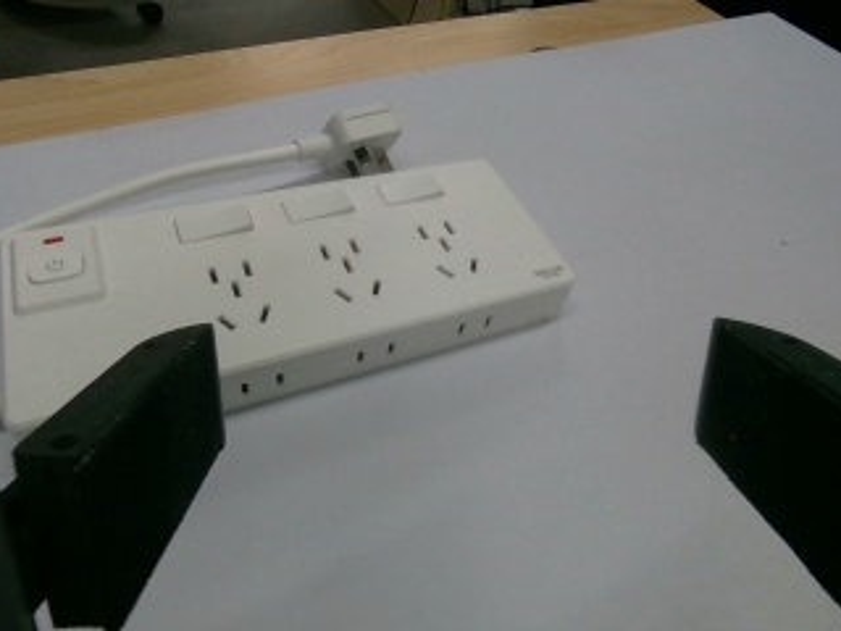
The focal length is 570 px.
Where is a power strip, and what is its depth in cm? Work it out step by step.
Pixel: (348, 277)
Edge pixels: (6, 340), (556, 251)
Span in the image = √((556 − 6)² + (340 − 251)²) = 557 px
Physical span ≈ 21.2 cm
Depth = focal length × physical span ÷ span in the image = 570 × 21.2 ÷ 557 = 21.7 cm
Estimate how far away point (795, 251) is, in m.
0.32
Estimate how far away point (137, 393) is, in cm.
7.3
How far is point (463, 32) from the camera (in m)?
0.47
